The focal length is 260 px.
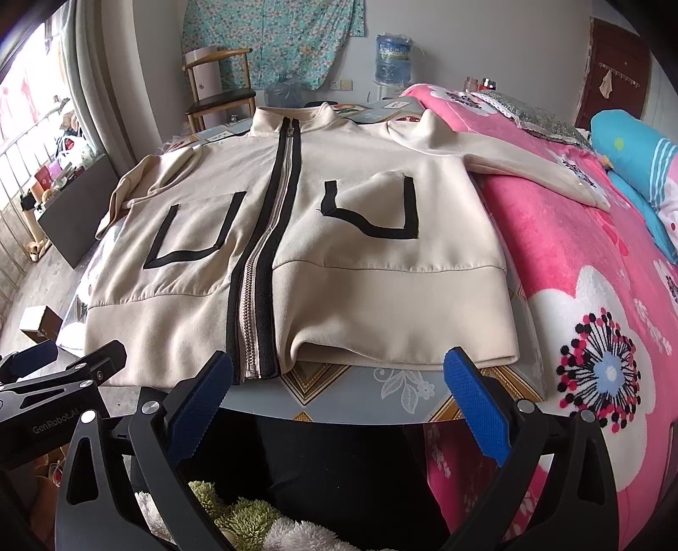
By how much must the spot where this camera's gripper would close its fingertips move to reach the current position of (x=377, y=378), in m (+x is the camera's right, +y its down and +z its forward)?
(0.030, 0.038, 0.057)

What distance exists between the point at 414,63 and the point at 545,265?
1998mm

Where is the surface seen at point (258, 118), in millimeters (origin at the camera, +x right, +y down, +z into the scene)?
(-162, -338, 449)

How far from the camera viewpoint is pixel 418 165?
0.346m

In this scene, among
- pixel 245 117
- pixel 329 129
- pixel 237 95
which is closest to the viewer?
pixel 329 129

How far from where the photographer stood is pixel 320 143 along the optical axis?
427 millimetres

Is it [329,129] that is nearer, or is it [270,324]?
[270,324]

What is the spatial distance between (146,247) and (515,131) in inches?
33.78

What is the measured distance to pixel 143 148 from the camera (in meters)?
1.253

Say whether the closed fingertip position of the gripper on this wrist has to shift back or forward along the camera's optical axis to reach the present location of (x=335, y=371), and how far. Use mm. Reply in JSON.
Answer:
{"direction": "forward", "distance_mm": 62}

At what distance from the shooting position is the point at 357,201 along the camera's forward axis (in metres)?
0.274

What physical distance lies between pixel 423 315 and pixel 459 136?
407 millimetres

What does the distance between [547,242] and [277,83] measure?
186.8 cm

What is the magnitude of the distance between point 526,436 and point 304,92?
2152 millimetres

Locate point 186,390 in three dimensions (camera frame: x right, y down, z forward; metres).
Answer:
(-0.052, 0.038, 0.074)

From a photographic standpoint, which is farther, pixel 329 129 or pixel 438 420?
pixel 329 129

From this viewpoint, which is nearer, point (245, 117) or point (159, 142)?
point (159, 142)

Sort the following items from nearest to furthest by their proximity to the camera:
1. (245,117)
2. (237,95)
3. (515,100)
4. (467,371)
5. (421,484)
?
(467,371)
(421,484)
(515,100)
(237,95)
(245,117)

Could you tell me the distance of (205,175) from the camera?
0.379 m

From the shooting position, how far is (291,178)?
1.145 ft

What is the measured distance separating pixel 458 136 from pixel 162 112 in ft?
5.868

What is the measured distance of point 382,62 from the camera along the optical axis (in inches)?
52.06

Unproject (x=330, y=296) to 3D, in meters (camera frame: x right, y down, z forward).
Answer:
(-0.005, 0.013, 0.215)

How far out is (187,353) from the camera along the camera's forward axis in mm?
185

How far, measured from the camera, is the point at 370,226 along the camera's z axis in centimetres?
27.0

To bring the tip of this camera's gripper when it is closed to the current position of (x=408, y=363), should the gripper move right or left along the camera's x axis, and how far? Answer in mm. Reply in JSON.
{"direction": "right", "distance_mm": 54}

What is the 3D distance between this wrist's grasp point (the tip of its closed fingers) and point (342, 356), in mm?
68
